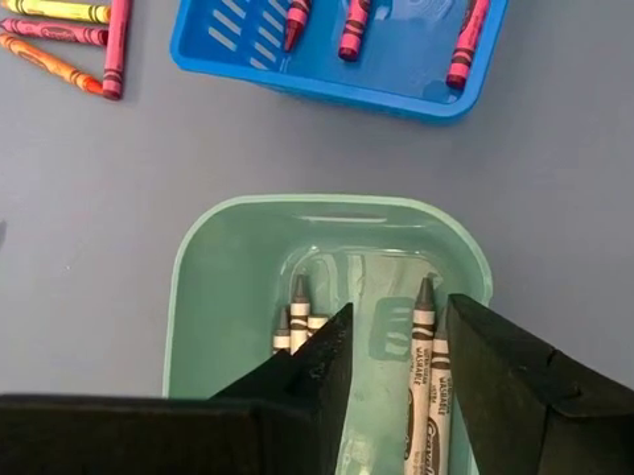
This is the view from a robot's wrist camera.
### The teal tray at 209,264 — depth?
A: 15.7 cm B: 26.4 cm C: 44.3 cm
A

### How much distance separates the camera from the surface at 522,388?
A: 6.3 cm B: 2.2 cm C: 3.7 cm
A

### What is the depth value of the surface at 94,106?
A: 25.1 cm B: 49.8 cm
A

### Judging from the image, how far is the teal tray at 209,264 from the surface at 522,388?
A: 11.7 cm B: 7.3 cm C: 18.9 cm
A

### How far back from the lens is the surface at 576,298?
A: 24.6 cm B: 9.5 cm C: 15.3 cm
C

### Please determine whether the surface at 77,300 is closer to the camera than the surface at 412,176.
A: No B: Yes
A

